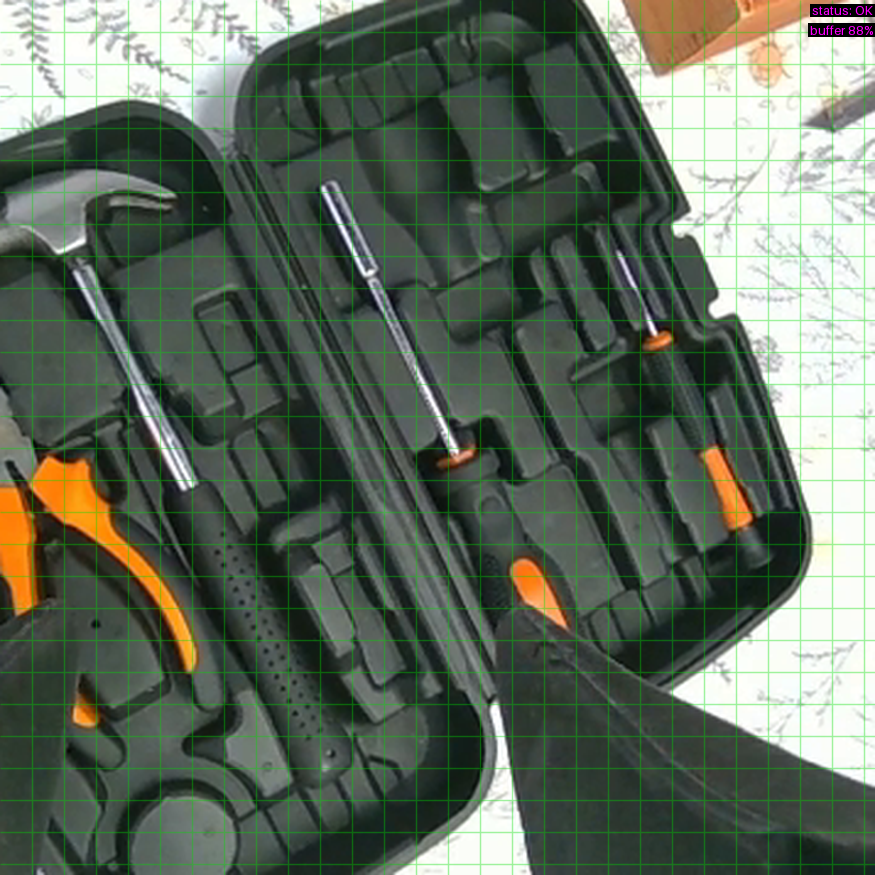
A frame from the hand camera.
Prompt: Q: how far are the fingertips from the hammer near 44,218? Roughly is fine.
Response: 19 cm

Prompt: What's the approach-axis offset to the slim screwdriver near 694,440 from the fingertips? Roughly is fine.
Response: 16 cm

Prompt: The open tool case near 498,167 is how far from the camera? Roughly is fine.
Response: 33 cm

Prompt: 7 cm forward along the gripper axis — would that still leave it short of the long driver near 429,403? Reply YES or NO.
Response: YES

